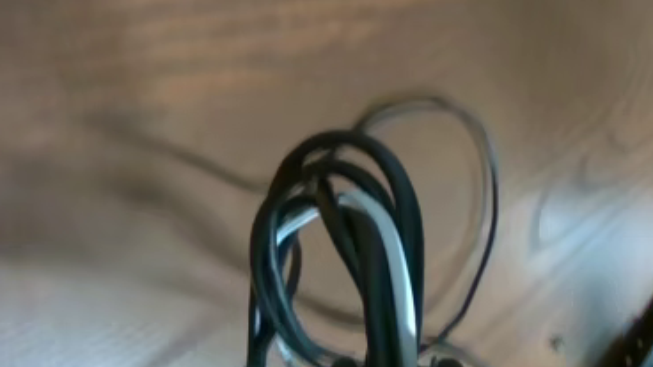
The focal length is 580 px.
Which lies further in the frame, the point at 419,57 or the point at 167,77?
the point at 419,57

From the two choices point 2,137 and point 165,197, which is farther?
point 165,197

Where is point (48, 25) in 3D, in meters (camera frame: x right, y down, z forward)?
(-0.120, -0.069, 0.270)

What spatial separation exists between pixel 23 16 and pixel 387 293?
23.9 centimetres

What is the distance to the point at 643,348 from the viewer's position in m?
0.547

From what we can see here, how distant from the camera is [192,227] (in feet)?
0.993

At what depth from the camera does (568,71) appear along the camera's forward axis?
0.520 metres

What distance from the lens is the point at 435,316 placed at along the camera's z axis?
40.0cm

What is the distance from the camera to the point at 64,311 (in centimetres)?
26.7

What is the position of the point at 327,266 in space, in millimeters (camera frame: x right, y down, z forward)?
(2, 50, 348)

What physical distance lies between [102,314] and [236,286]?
0.220ft

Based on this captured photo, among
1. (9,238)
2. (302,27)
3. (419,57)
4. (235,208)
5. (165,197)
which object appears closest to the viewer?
(9,238)

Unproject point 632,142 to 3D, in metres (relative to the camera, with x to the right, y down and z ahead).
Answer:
(0.332, -0.045, 0.589)

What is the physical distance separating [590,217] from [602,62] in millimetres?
161

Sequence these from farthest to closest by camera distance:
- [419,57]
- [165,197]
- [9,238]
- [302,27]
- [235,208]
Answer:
[419,57]
[302,27]
[235,208]
[165,197]
[9,238]

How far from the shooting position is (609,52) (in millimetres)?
569

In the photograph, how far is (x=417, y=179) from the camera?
396 millimetres

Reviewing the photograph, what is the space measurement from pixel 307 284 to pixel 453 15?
9.12 inches

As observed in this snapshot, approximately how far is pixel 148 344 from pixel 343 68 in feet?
0.634

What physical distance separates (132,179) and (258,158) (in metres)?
0.068

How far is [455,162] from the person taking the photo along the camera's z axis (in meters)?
0.419

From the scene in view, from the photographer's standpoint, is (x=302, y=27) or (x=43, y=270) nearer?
(x=43, y=270)

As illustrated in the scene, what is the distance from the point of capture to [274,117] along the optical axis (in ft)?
1.095
